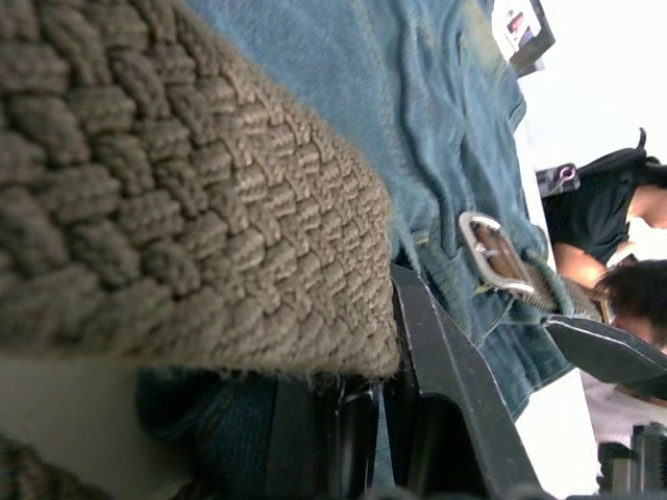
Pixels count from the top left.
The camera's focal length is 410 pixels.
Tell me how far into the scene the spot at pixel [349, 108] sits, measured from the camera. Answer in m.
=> 0.138 m
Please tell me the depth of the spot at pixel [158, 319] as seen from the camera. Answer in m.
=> 0.045 m
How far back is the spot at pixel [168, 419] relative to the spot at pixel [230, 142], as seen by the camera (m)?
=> 0.021 m
